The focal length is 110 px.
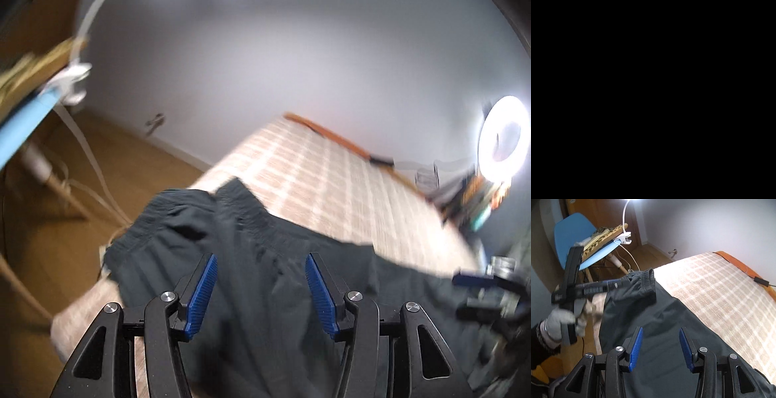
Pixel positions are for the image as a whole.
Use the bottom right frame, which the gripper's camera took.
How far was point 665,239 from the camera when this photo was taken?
851mm

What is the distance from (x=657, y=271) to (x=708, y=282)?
0.553 ft

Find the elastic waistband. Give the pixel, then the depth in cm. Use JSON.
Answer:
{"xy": [646, 280], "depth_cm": 28.7}

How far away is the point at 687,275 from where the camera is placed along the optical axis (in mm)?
302

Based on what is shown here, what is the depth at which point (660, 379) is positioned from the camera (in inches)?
5.54

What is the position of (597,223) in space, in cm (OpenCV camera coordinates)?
(-52.6, -69.0, 69.9)

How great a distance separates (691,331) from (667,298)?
0.313ft

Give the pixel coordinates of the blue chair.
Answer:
(572, 234)

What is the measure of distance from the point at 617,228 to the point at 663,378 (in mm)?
634

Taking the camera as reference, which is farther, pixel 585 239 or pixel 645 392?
pixel 585 239

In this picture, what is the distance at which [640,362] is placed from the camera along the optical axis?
0.551 ft

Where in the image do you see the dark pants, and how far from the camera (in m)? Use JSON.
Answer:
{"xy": [659, 319], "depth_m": 0.215}

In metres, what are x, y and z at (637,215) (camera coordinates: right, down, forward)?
(-0.205, -0.978, 0.959)

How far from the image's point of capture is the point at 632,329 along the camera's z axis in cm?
21.4

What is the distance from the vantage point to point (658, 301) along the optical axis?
0.815ft

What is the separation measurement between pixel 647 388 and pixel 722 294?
27.3cm

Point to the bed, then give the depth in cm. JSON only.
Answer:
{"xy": [727, 294], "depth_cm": 23.3}

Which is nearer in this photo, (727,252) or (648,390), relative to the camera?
(648,390)

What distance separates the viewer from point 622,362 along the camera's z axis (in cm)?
6.8

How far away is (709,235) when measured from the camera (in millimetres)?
434

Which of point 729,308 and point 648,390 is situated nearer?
point 648,390
